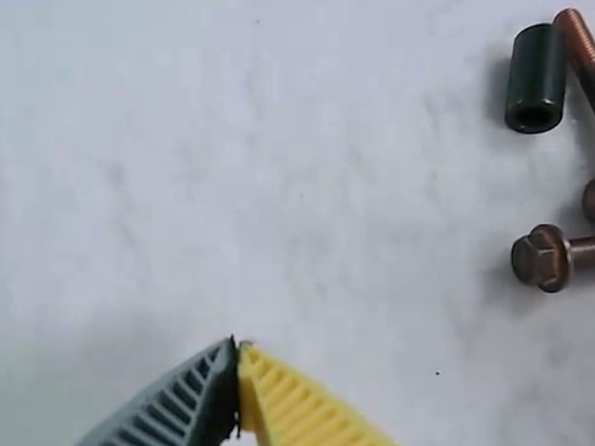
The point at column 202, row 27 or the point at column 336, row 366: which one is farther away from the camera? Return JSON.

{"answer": "point at column 202, row 27"}

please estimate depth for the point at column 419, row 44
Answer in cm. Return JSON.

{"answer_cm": 22.2}

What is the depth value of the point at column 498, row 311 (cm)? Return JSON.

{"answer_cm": 17.3}

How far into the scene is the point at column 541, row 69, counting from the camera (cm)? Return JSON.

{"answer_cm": 19.9}

